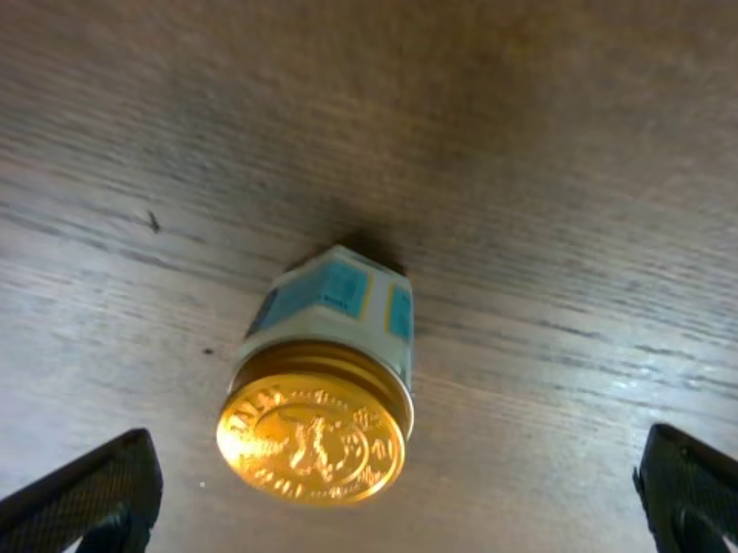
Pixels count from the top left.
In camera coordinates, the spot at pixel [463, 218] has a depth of 5.1 inches.
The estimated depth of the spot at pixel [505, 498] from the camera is 7.1 inches.
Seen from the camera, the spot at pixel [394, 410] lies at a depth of 3.9 inches.
